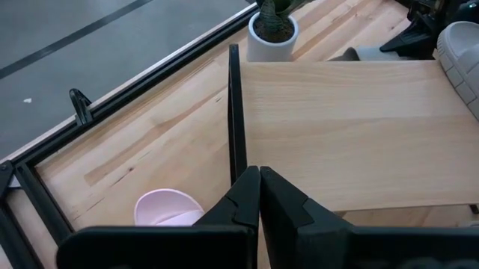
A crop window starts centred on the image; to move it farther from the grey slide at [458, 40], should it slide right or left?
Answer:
Left
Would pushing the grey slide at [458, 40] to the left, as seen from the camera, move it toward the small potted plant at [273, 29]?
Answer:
Yes
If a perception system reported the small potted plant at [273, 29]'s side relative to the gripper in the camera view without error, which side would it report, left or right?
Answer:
Right
